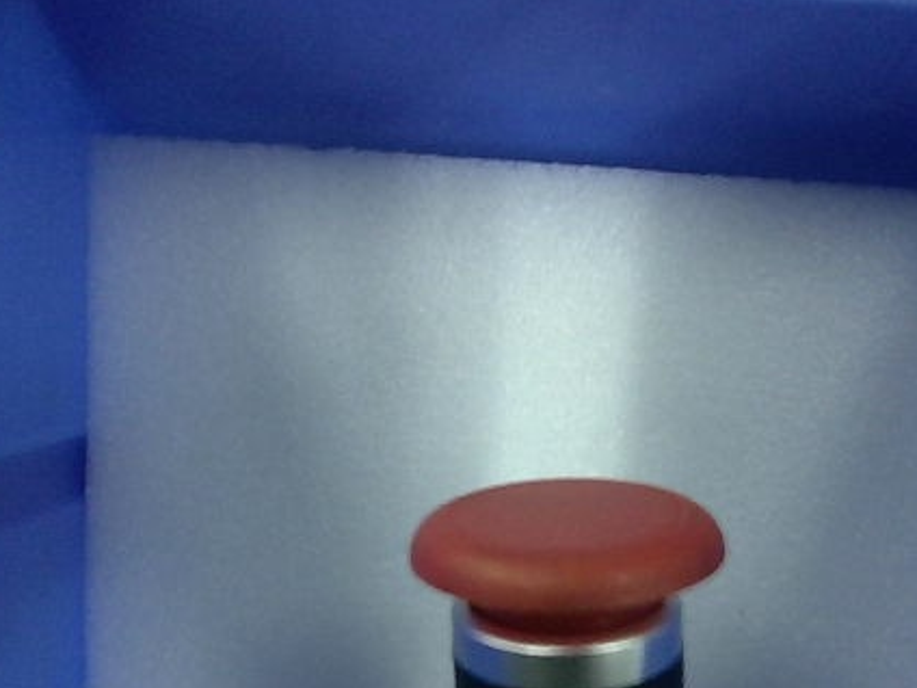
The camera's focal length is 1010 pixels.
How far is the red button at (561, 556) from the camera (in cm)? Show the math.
Real span ≈ 4.2 cm
Edges: (411, 549), (718, 565)
Span in pixels = √((718 − 411)² + (565 − 549)²) = 307 px
Distance = focal length × real span ÷ span in pixels = 1010 × 4.2 ÷ 307 = 13.8 cm
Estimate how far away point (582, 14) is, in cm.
14.6
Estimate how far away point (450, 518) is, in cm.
14.2
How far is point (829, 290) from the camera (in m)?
0.184
